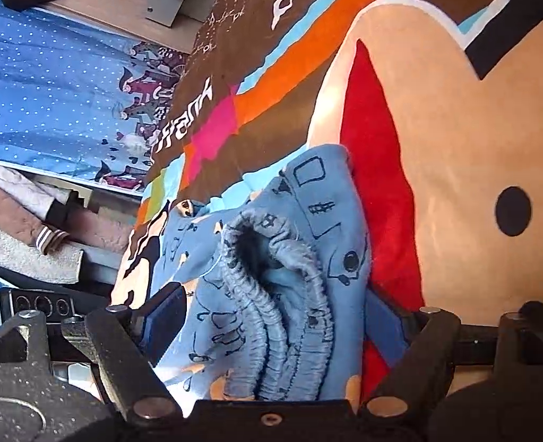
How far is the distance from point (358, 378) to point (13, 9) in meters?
1.591

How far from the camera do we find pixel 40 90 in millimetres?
1068

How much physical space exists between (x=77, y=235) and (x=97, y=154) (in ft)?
0.860

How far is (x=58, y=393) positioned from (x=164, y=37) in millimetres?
1633

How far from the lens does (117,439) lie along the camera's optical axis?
0.049 meters

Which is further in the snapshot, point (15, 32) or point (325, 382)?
point (15, 32)

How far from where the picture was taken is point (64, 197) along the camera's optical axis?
41.68 inches

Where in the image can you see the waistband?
(283, 309)

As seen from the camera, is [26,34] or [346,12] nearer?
[346,12]

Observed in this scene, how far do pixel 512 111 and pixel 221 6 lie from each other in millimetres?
838

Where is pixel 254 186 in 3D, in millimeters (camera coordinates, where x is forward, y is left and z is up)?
(289, 12, 25)

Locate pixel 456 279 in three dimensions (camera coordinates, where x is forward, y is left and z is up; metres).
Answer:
(0.117, -0.059, -0.019)

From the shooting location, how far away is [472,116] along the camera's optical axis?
0.417ft

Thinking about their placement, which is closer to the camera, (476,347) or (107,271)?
(476,347)

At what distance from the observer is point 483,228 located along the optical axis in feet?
0.372

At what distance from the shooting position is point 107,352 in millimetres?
72

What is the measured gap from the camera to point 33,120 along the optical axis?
1.051 meters

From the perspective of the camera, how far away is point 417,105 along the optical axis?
15.6cm
